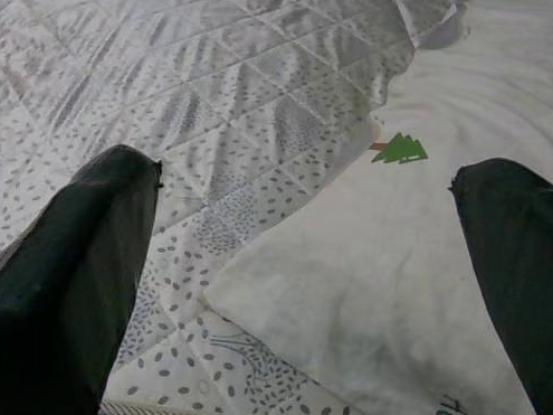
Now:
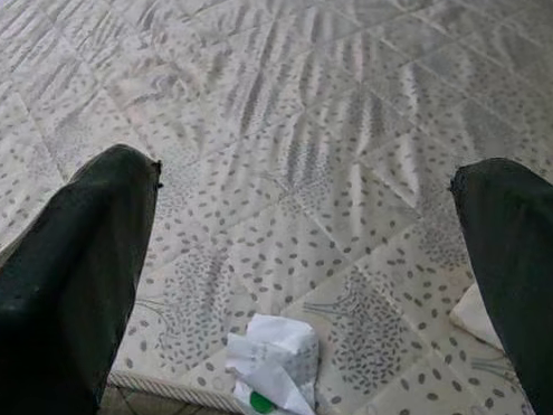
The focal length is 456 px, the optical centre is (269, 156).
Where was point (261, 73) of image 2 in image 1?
[90, 75]
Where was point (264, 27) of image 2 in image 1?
[106, 31]
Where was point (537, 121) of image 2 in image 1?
[344, 114]
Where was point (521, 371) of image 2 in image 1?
on the gripper
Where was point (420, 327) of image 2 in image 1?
[172, 309]
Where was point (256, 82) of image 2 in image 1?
[81, 83]
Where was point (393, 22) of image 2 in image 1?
[235, 25]
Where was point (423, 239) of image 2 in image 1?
[200, 227]
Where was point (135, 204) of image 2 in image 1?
on the gripper
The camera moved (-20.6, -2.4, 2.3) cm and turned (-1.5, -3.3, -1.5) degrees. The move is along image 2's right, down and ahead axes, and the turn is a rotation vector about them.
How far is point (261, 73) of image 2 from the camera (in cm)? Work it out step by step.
In image 1: (90, 75)
Lens distortion: small
With the camera's turn undone = (90, 75) rotated by (1.5, 3.3, 1.5) degrees = (121, 60)
Disparity in x = 121 - 261 = -140 px
Pixels from centre = 121 - 269 = -148 px
Depth = (focal length * move right - pixels from centre * move ahead) / disparity = (456 * (-20.6) - (-148) * 2.3) / (-140) = (-9393.6 - (-340.4)) / (-140) = -9053.2 / (-140) = 64.7 cm
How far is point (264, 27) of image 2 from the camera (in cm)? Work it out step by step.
In image 1: (106, 31)
Lens distortion: small
With the camera's turn undone = (106, 31) rotated by (1.5, 3.3, 1.5) degrees = (137, 17)
Disparity in x = 137 - 264 = -127 px
Pixels from centre = 137 - 269 = -132 px
Depth = (focal length * move right - pixels from centre * move ahead) / disparity = (456 * (-20.6) - (-132) * 2.3) / (-127) = (-9393.6 - (-303.6)) / (-127) = -9090 / (-127) = 71.6 cm
